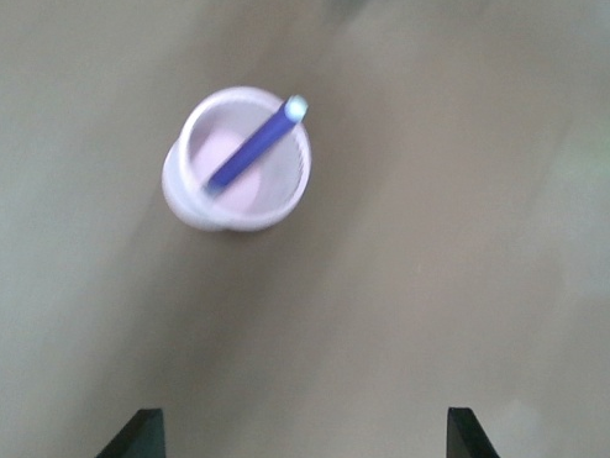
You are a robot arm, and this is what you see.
* **the surface at (x=196, y=322) camera distance:** 40.5 centimetres
* **the surface at (x=88, y=325) depth:** 37.1 centimetres
* **the surface at (x=274, y=284) distance from viewpoint:** 43.4 centimetres
* **the surface at (x=4, y=387) z distance from camera:** 34.8 centimetres
